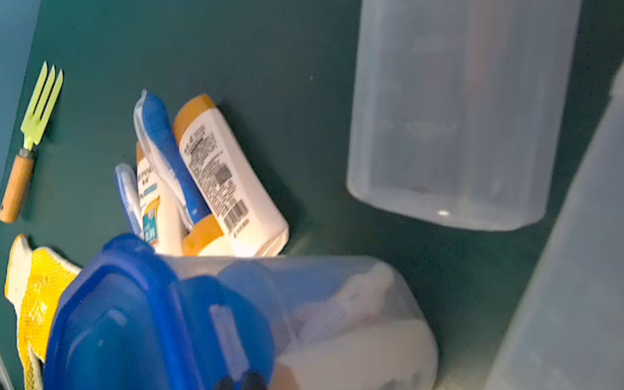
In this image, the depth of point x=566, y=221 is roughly 15.3 cm.
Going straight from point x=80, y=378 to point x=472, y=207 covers 14.0 cm.
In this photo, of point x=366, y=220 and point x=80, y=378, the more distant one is point x=366, y=220.
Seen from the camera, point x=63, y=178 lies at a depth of 47.4 cm.
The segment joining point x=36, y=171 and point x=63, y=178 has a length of 8.3 cm.
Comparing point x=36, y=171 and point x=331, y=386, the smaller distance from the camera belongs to point x=331, y=386.
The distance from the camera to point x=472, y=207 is 16.6 cm.
